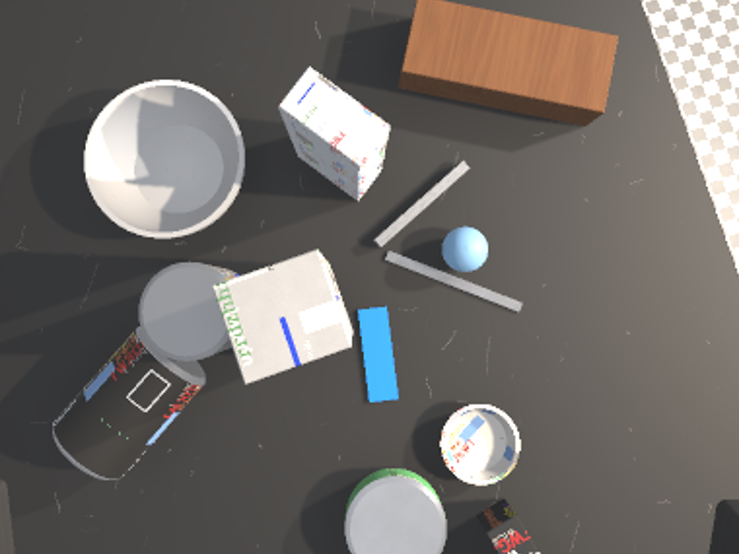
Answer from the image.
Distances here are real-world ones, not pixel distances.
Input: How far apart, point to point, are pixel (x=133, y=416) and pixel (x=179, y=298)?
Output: Approximately 111 mm.
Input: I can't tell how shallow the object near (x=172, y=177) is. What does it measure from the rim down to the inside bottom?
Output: Approximately 47 mm.
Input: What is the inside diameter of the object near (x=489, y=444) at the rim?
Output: Approximately 61 mm.
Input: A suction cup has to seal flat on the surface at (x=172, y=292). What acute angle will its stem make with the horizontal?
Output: Approximately 90°.
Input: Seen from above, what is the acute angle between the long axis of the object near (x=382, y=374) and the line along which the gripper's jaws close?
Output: Approximately 82°.
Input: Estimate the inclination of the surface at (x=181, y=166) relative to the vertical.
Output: Approximately 90°.
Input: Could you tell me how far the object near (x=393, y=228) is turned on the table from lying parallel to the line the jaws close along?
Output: Approximately 43°.
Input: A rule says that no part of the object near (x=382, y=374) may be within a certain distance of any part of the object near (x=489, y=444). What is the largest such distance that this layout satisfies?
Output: Approximately 46 mm.
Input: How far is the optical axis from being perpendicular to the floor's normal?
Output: Approximately 88°.
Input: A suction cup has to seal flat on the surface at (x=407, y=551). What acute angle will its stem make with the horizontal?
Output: Approximately 90°.
